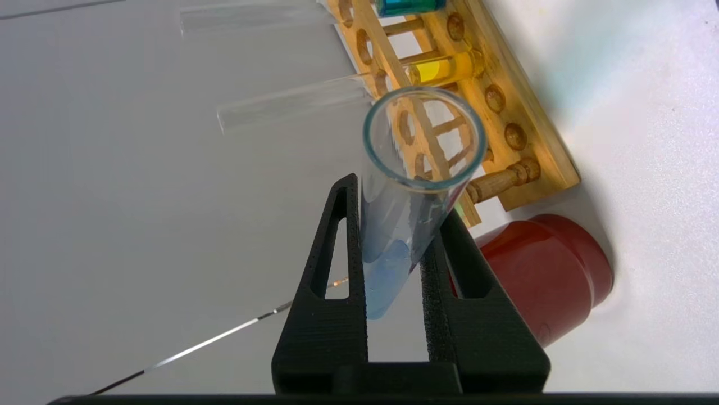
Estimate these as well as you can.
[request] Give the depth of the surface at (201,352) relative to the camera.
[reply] Close to 14.2 inches.
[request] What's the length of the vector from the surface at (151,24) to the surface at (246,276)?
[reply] ~12.6 inches
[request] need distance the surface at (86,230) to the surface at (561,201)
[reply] Straight line: 17.0 inches.
